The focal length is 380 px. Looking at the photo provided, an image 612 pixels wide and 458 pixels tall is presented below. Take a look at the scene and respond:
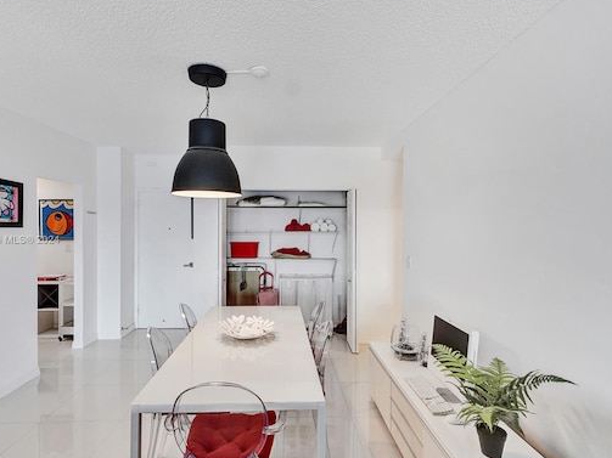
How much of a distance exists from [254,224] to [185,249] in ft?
3.57

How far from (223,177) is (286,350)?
1.16 meters

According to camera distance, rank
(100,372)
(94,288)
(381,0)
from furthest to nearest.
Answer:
(94,288) > (100,372) > (381,0)

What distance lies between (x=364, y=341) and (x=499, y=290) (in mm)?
2932

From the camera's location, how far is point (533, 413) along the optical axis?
189 cm

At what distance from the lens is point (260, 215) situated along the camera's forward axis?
5.81 meters

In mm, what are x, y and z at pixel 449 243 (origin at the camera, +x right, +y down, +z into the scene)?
(1071, 113, 2917)

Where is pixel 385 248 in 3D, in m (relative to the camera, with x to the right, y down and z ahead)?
(1.01, 0.25, 4.96)

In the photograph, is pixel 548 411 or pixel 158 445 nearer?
pixel 548 411

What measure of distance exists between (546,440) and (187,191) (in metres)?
2.36

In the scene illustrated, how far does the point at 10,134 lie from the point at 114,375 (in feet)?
8.03

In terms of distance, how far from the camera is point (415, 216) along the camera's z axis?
3.66m

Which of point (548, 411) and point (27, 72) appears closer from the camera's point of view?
point (548, 411)

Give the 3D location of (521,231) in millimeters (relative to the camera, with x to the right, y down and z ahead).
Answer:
(1127, 15, 2058)

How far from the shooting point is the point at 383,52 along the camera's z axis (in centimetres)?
232

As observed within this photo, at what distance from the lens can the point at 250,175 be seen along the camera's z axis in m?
4.93

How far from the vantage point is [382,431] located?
273cm

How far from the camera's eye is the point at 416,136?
12.1ft

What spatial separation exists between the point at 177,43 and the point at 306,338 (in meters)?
2.02

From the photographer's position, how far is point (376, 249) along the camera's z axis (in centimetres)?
495

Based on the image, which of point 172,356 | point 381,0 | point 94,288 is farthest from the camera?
point 94,288

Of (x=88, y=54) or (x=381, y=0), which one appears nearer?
(x=381, y=0)

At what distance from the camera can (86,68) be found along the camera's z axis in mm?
2492
